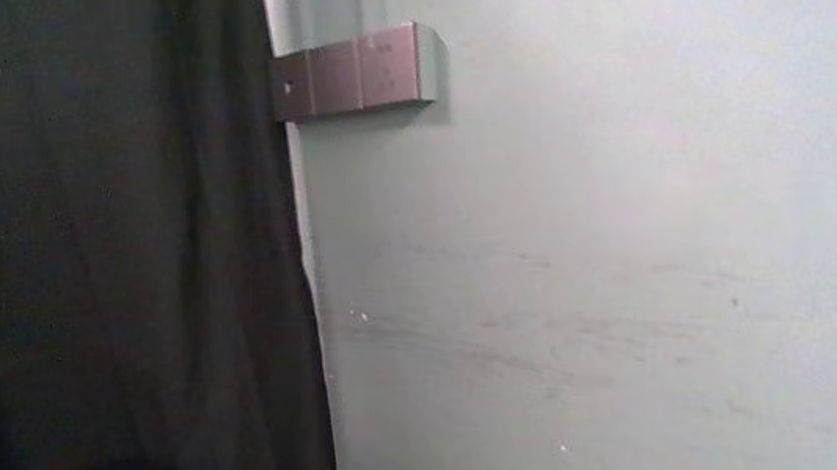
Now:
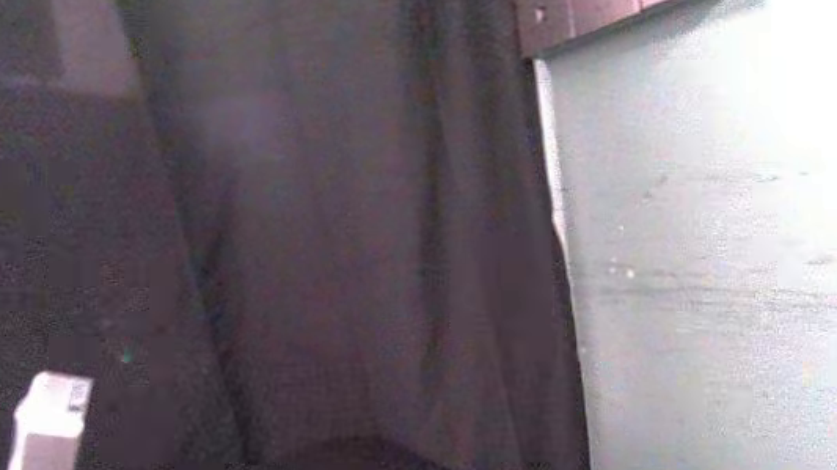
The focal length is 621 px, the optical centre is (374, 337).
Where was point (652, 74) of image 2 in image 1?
[378, 155]
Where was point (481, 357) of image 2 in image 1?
[240, 384]
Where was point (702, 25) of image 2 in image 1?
[412, 126]
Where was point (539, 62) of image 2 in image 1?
[290, 124]
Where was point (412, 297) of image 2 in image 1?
[174, 331]
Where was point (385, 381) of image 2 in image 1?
[148, 408]
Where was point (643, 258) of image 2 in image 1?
[374, 305]
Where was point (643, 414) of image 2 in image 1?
[376, 432]
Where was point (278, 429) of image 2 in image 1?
[37, 460]
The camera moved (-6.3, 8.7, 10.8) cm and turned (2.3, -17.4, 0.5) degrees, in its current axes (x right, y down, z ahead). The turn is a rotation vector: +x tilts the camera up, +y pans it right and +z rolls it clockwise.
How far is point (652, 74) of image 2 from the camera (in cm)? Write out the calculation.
Match in image 1: (378, 155)
Lens distortion: small
With the camera's turn undone = (378, 155) rotated by (-2.3, 17.4, -0.5) degrees = (570, 173)
Shift in y = 173 - 74 = 99 px
Pixels from centre = 173 - 337 = -164 px
Depth = (focal length * move down - pixels from centre * move ahead) / shift = (621 * 8.7 - (-164) * 10.8) / 99 = (5402.7 - (-1771.2)) / 99 = 7173.9 / 99 = 72.5 cm
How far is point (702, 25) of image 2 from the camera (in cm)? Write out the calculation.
Match in image 1: (412, 126)
Lens distortion: small
With the camera's turn undone = (412, 126) rotated by (-2.3, 17.4, -0.5) degrees = (607, 139)
Shift in y = 139 - 25 = 114 px
Pixels from centre = 139 - 337 = -198 px
Depth = (focal length * move down - pixels from centre * move ahead) / shift = (621 * 8.7 - (-198) * 10.8) / 114 = (5402.7 - (-2138.4)) / 114 = 7541.1 / 114 = 66.2 cm
